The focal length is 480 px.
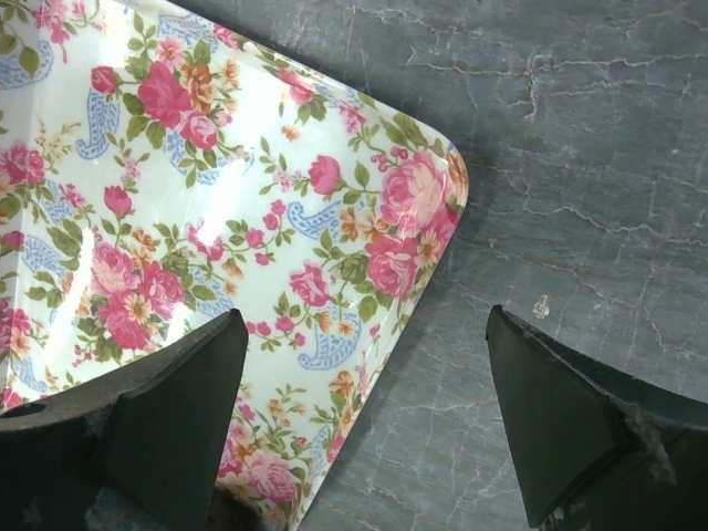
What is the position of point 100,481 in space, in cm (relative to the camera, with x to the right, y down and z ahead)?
(-3.7, 3.2, 7.0)

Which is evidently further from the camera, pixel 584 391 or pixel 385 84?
pixel 385 84

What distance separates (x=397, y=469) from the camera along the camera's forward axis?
0.789 feet

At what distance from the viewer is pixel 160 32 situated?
20.0cm

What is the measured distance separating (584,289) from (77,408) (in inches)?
6.82

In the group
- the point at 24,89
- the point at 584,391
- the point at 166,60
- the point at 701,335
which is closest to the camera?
the point at 584,391

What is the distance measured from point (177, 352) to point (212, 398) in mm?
18

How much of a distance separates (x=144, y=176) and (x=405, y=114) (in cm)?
12.9

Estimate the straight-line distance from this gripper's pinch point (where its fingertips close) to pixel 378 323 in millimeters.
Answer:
65

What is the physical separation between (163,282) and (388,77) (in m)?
0.147

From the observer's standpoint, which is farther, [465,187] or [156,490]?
[465,187]

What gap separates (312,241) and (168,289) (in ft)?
0.274

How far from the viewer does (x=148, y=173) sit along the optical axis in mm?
223

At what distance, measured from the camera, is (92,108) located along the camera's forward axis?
221mm

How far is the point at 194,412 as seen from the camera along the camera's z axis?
10.6 centimetres

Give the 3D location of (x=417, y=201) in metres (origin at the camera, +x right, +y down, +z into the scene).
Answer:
(0.026, -0.025, 0.191)

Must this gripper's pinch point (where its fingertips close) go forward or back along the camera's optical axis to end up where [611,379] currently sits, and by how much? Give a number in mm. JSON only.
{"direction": "back", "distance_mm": 61}

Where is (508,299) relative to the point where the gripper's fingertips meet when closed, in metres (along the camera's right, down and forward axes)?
(0.060, -0.003, 0.046)

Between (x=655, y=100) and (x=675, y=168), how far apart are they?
2.5cm

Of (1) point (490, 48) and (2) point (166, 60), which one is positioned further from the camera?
(2) point (166, 60)

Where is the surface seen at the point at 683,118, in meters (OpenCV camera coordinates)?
(0.111, -0.050, 0.157)

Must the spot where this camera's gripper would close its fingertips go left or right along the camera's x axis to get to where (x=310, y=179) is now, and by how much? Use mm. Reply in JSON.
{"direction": "left", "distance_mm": 22}

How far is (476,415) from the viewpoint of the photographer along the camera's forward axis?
217mm

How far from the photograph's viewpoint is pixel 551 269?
0.610ft

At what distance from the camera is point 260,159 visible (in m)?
0.204

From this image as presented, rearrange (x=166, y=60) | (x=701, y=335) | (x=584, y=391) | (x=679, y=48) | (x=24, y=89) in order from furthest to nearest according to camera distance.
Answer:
1. (x=24, y=89)
2. (x=166, y=60)
3. (x=701, y=335)
4. (x=679, y=48)
5. (x=584, y=391)

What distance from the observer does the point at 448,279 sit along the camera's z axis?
0.200 meters
